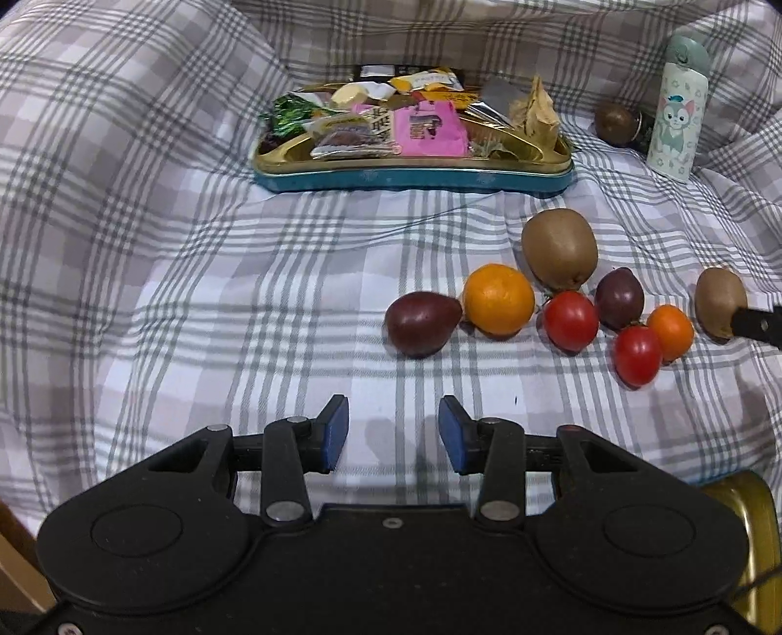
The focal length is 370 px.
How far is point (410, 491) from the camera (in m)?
0.169
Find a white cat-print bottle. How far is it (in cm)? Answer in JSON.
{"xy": [680, 131], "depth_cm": 29.1}
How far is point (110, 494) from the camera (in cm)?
5.2
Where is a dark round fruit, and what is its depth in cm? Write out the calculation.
Location: (422, 320)
Edges: (400, 351), (437, 293)
Span in pixels = √((437 - 400)² + (351 - 293)²) = 69 px
Real span ≈ 3.8 cm
Depth = focal length × real span / span in pixels = 370 × 3.8 / 69 = 20.4 cm
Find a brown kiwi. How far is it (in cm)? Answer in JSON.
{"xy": [557, 239], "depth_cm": 21.8}
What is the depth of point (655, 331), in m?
0.194
